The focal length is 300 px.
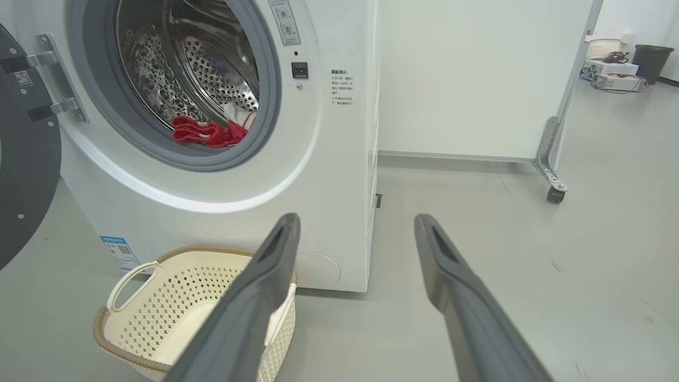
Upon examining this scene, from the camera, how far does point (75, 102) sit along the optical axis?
0.437m

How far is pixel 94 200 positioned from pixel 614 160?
1578mm

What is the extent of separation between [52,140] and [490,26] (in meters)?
0.956

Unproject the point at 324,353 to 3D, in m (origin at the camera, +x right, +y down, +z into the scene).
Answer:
(-0.026, 0.277, 0.499)

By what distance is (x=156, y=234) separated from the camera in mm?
550

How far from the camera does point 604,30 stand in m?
2.245

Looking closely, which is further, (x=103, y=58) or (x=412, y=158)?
(x=412, y=158)

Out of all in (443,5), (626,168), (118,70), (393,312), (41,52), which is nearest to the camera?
(41,52)

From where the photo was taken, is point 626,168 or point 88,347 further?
point 626,168

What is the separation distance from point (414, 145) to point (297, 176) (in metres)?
0.659

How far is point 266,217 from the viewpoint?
1.613ft

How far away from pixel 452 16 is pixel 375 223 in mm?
583

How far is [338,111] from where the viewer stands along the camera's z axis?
1.244 feet

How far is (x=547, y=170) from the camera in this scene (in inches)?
36.37

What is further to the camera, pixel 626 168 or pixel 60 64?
pixel 626 168

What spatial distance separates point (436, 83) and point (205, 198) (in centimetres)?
71.6

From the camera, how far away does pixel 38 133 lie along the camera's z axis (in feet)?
1.300

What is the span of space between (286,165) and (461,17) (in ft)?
2.163

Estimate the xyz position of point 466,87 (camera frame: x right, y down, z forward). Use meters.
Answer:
(0.374, -0.307, 0.865)

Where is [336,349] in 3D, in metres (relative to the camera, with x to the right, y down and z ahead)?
(-0.006, 0.272, 0.504)

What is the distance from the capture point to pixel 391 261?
678 millimetres

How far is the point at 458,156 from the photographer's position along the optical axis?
1003 mm

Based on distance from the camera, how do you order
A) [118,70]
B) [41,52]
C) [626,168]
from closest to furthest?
[41,52] → [118,70] → [626,168]
